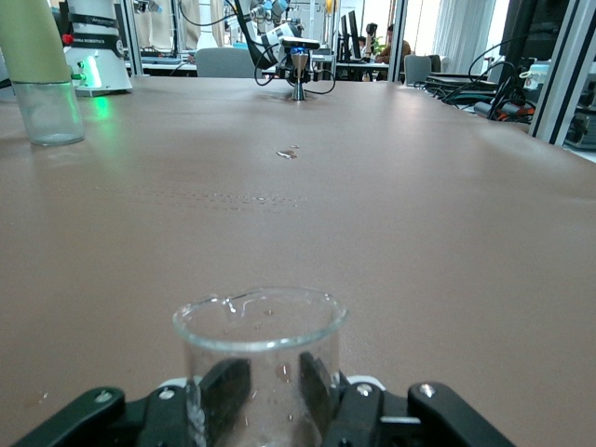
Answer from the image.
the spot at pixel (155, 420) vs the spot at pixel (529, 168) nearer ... The spot at pixel (155, 420).
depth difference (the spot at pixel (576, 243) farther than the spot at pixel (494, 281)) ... 5.1 centimetres.
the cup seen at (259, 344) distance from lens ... 11.4 centimetres.
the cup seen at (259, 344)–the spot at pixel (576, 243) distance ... 30.0 centimetres.
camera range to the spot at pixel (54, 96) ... 49.5 centimetres.
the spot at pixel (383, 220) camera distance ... 32.4 centimetres.
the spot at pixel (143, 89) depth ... 113.6 centimetres.
